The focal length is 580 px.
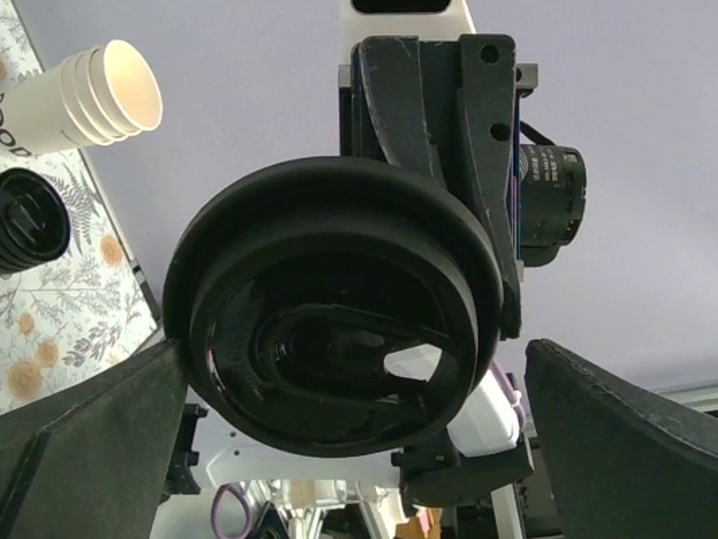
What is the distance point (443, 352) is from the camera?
141 mm

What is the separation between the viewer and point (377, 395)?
15.2 cm

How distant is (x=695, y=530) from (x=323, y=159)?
0.099 meters

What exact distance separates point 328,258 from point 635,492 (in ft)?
0.250

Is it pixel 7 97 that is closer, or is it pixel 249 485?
pixel 7 97

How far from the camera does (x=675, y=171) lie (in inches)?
29.50

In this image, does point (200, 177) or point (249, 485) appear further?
point (249, 485)

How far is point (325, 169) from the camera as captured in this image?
131 mm

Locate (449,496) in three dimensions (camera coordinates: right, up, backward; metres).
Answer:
(0.082, -0.207, -0.526)

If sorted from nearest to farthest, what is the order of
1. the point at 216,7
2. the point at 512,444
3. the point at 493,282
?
the point at 493,282 → the point at 512,444 → the point at 216,7

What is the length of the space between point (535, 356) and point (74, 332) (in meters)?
0.623

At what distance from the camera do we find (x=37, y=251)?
1.756ft

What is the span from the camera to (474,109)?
20.3 cm

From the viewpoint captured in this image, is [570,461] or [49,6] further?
[49,6]

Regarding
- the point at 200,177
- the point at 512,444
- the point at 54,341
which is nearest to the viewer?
the point at 512,444

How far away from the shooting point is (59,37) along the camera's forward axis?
73.8cm

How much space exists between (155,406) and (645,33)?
0.747 metres

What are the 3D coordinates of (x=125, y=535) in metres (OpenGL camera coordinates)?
(-0.044, -0.050, -0.109)

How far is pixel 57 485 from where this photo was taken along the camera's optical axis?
3.34 inches

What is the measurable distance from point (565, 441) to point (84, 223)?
69.6cm

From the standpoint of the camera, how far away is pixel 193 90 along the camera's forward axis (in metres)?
0.754

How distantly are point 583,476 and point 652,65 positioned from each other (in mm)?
727

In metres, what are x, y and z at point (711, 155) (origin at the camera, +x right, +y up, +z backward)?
(0.456, 0.147, -0.736)
